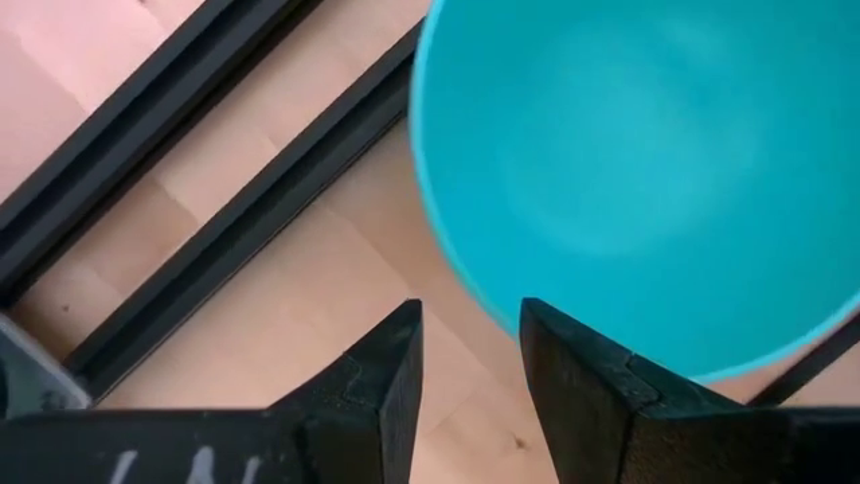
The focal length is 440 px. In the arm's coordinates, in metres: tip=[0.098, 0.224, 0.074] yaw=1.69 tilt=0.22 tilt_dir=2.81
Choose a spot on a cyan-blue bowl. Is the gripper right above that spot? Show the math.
Cyan-blue bowl: at (645, 175)
Where the gripper would land: (439, 260)
Error right in the picture ≈ 0.085 m
Error up in the picture ≈ 0.037 m
Picture right, in the arm's axes = (cos(yaw), sin(yaw)) = (cos(1.69), sin(1.69)) = (-0.119, 0.993)
Picture up, in the arm's axes = (-sin(yaw), cos(yaw)) = (-0.993, -0.119)
Move = error right × picture right + error up × picture up = 0.085 × (-0.119, 0.993) + 0.037 × (-0.993, -0.119) = (-0.047, 0.080) m
Goal = tip + move = (0.098, 0.224) + (-0.047, 0.080) = (0.051, 0.304) m
Length of the move = √((-0.047)² + 0.080²) = 0.093 m
Lined up (within 0.02 m)? 0.093 ≥ 0.02, so no
